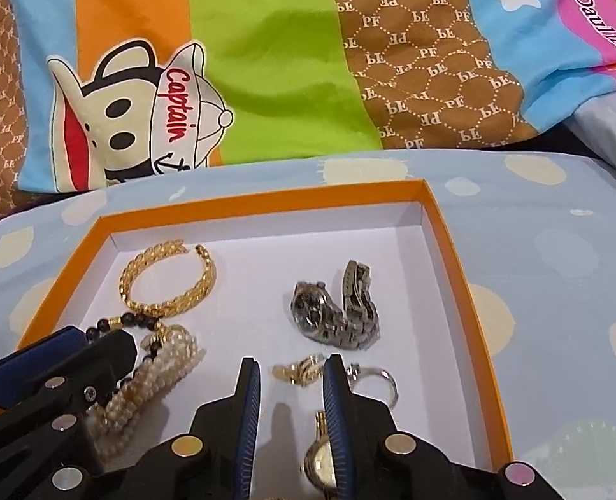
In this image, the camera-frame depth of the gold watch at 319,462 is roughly 12.3 centimeters.
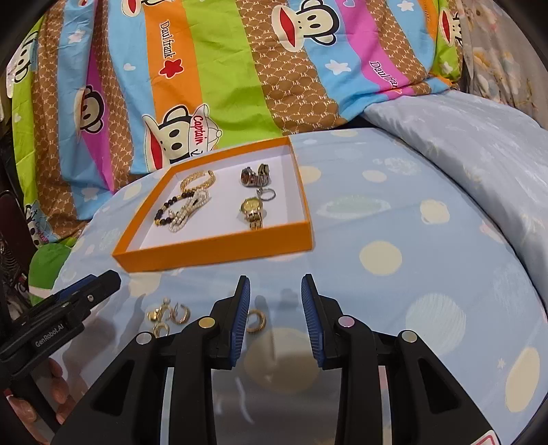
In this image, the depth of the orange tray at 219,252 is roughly 17.4 centimeters.
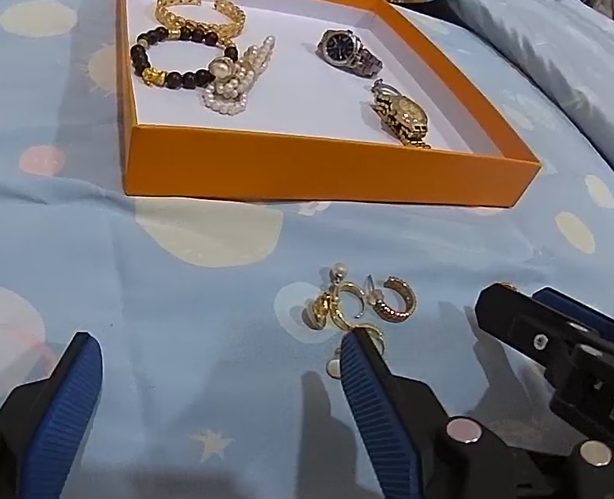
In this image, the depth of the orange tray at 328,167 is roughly 18.7 centimeters.
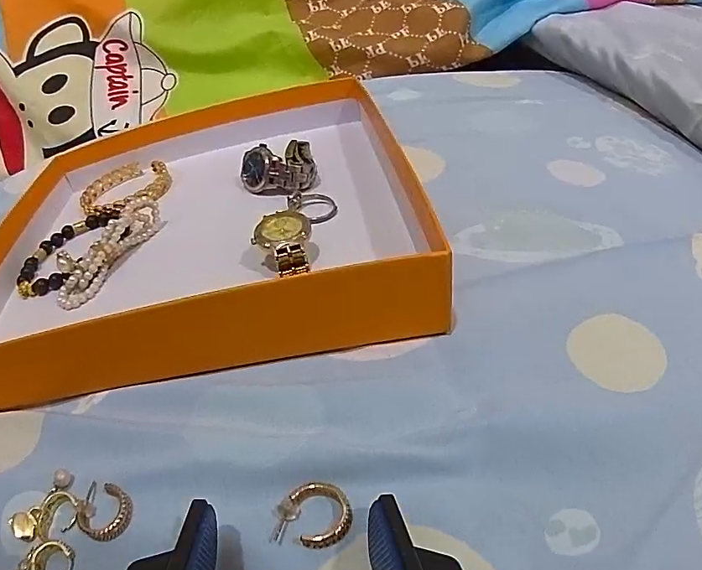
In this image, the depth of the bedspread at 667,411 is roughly 13.3 centimeters.
